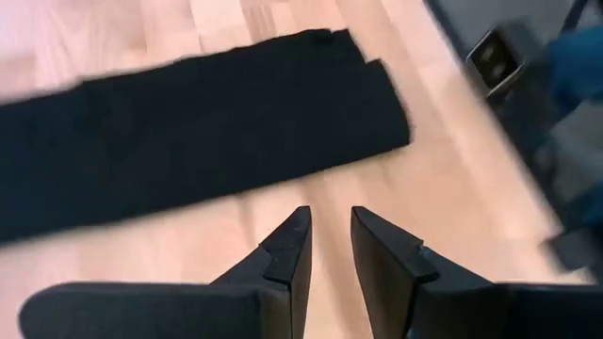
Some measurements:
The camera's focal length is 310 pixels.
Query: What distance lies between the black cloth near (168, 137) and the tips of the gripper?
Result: 7.3 inches
